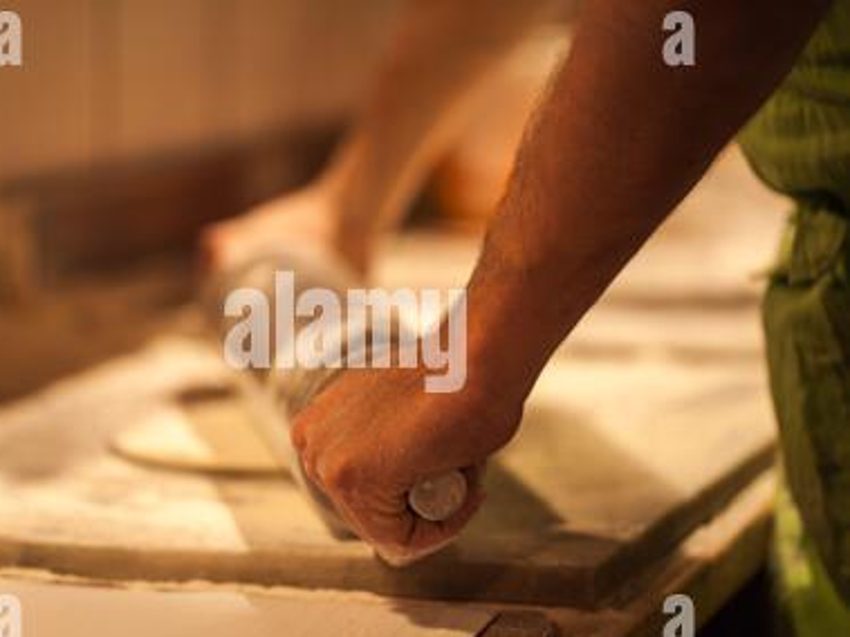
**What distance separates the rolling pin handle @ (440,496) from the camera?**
Around 120 cm.

